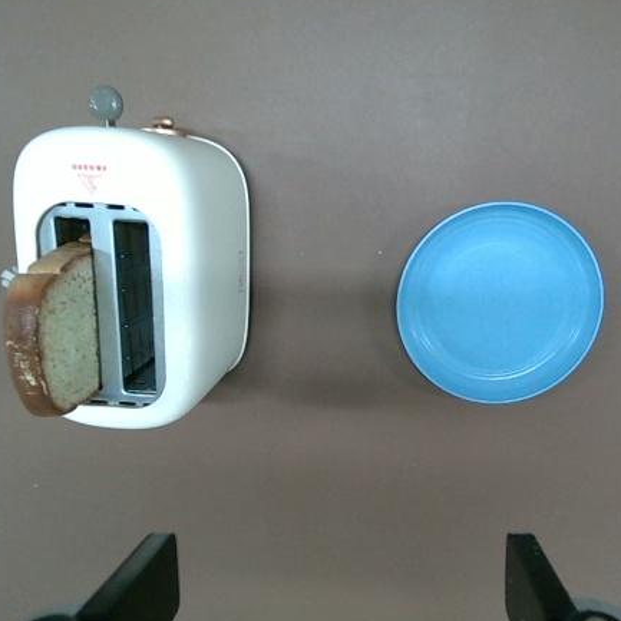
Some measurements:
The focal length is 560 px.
depth check: the blue plate @ (499, 299) vs the toaster @ (155, 192), which is farther -> Probably the blue plate.
Would you mind estimating how wide the blue plate @ (499, 299) is? No need to be exact. -> Best guess: 20cm.
I want to know how far the slice @ (50, 310) is from the toaster @ (155, 192). No need to be exact. -> I get 10cm.
